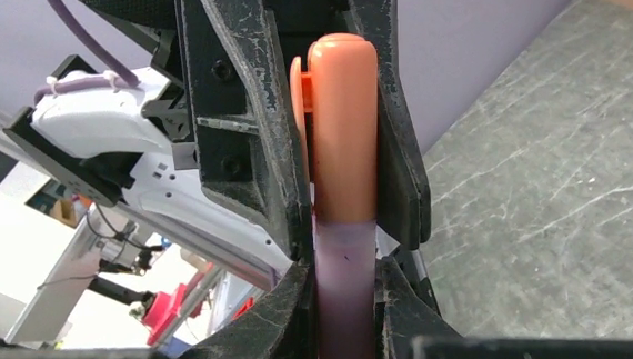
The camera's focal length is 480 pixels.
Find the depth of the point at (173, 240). 780 mm
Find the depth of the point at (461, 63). 717 mm
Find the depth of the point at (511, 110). 624 mm
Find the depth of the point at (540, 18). 683 mm
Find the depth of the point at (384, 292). 106 mm
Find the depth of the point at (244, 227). 516 mm
